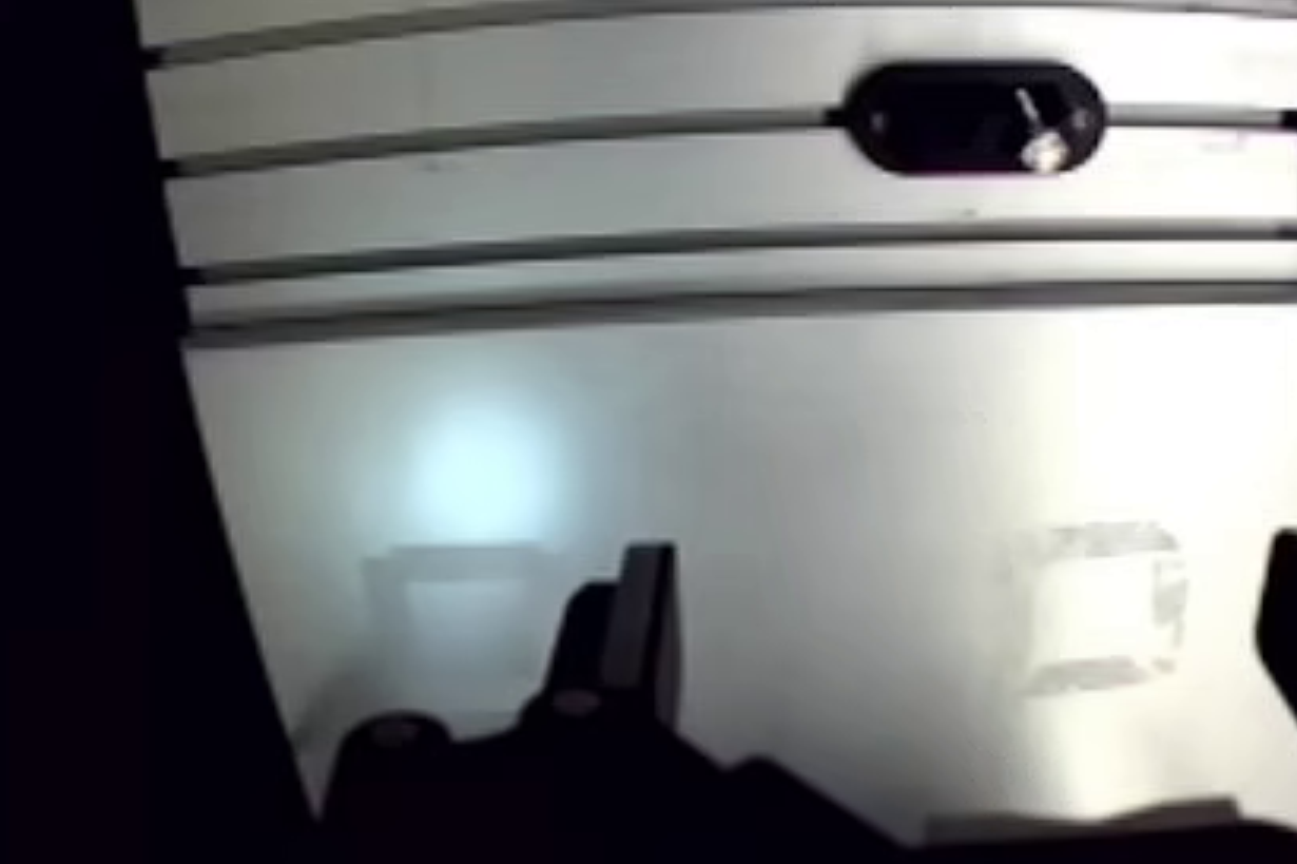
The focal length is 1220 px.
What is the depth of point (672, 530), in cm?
54.5
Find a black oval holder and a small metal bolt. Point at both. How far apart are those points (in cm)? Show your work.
Black oval holder: at (937, 118), depth ≈ 46.2 cm
Small metal bolt: at (1036, 131), depth ≈ 46.4 cm
Offset in the image plane ≈ 4.0 cm
Depth offset = 46.4 - 46.2 = 0.2 cm
Distance = √(offset in the image plane² + depth offset²) = √(4.0² + 0.2²) = 4.0 cm
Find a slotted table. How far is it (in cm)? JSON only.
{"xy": [694, 45], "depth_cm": 46.2}
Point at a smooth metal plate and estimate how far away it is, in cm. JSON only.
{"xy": [789, 454], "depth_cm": 53.0}
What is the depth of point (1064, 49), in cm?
46.5
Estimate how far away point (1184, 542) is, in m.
0.56
